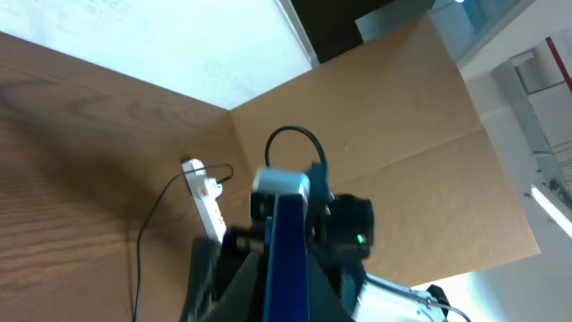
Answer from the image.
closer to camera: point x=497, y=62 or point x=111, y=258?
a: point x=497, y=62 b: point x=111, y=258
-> b
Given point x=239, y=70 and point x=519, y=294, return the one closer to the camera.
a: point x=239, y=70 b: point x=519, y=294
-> a
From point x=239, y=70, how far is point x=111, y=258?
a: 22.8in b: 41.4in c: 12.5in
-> a
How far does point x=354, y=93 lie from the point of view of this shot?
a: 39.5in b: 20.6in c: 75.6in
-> a
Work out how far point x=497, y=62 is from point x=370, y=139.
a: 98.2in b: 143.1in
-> a
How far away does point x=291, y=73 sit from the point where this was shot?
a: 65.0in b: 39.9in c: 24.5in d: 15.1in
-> b
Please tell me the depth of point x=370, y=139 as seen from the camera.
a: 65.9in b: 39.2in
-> b
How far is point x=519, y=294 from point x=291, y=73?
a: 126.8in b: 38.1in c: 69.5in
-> a
